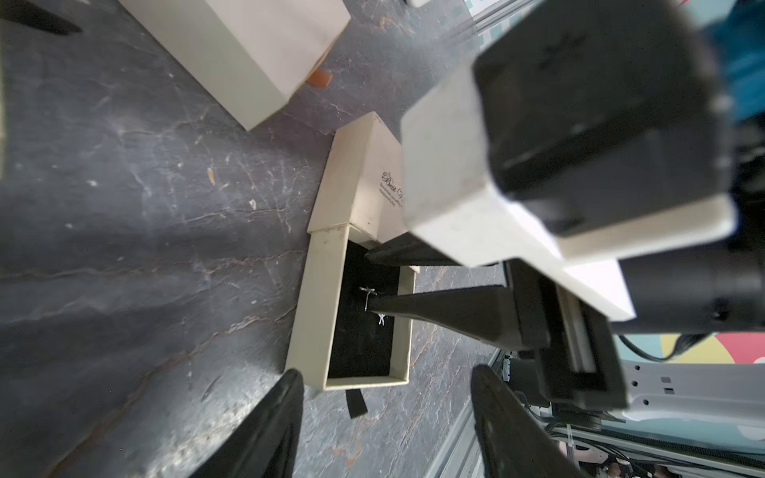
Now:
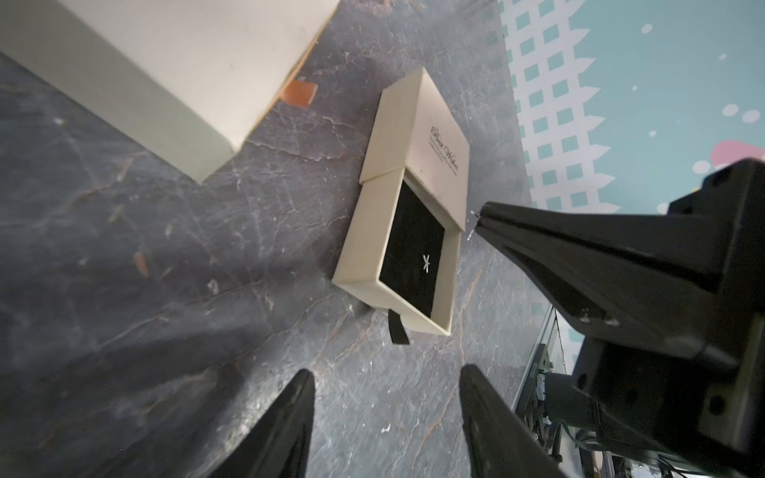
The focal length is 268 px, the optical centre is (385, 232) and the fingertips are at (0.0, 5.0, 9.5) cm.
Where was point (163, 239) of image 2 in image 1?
[224, 163]
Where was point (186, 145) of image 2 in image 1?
[249, 99]
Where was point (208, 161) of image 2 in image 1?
[259, 113]
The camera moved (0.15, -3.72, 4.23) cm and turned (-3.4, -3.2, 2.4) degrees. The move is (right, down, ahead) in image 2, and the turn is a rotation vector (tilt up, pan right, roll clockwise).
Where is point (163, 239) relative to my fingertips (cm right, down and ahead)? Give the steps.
Match in image 1: (224, 163)
Lens distortion: small
With the camera's turn undone = (224, 163) rotated by (3.4, 3.2, -2.4) degrees = (238, 155)
Shift in y = 155 - 239 = -84 px
Pixels from centre = 155 - 232 = -77 px
Depth = (focal length · move down - pixels from centre · move ahead) / shift = (268 · (-3.72) - (-77) · 4.23) / (-84) = (-996.96 - (-325.71)) / (-84) = -671.25 / (-84) = 8.0 cm
Right of the camera = (x - centre x) · depth / focal length = (163 - 385) · 8.0 / 268 = -6.6 cm
Down from the camera = (y - centre y) · depth / focal length = (239 - 232) · 8.0 / 268 = 0.2 cm
Offset = (right, down, depth) - fingertips = (-6.6, 0.2, 8.0) - (0.0, 5.0, 9.5) = (-6.6, -4.8, -1.5) cm
Would the fingertips close on that exact spot? no
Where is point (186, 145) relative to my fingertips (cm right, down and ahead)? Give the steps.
Match in image 1: (249, 99)
Lens distortion: small
With the camera's turn undone = (249, 99) rotated by (3.4, 3.2, -2.4) degrees = (258, 88)
Shift in x = 258 - 186 = 72 px
Pixels from centre = 258 - 385 = -127 px
Depth = (focal length · move right - pixels from centre · move ahead) / shift = (268 · 0.15 - (-127) · 4.23) / 72 = (40.2 - (-537.21)) / 72 = 577.41 / 72 = 8.0 cm
Right of the camera ≈ -6.0 cm
Down from the camera ≈ -2.4 cm
Offset = (right, down, depth) - fingertips = (-6.0, -2.4, 8.0) - (0.0, 5.0, 9.5) = (-6.0, -7.4, -1.5) cm
Would the fingertips close on that exact spot? no
